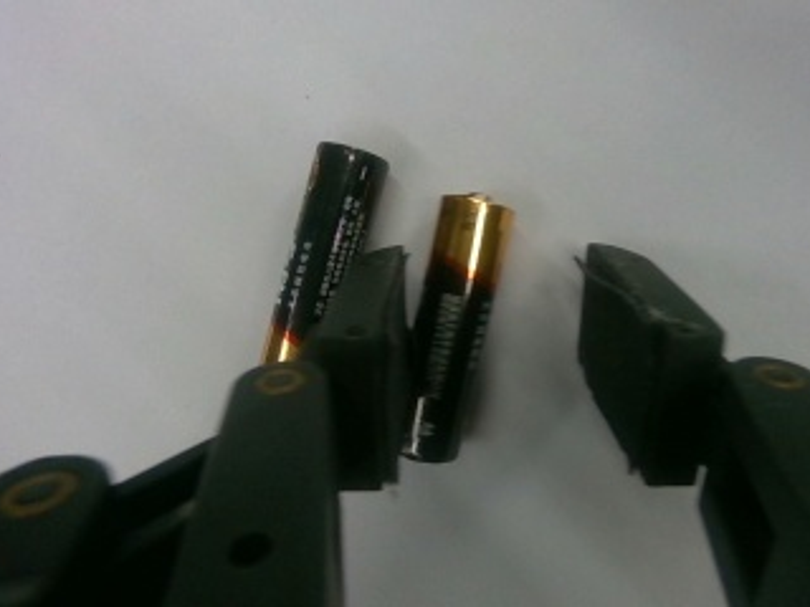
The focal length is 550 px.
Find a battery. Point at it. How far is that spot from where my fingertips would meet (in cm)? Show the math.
Where the fingertips would meet: pixel (498, 335), depth ≈ 11.2 cm
Battery: pixel (472, 233), depth ≈ 10.1 cm
Forward = object depth − fingertip depth = 10.1 − 11.2 = -1.1 cm
Right of the fingertips ≈ -0.6 cm
Down from the fingertips ≈ -1.9 cm
Total distance = √(forward² + right² + down²) = √((-1.1)² + (-0.6)² + (-1.9)²) = 2.3 cm
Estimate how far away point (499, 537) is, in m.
0.115
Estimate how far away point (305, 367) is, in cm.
7.3
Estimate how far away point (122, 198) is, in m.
0.121
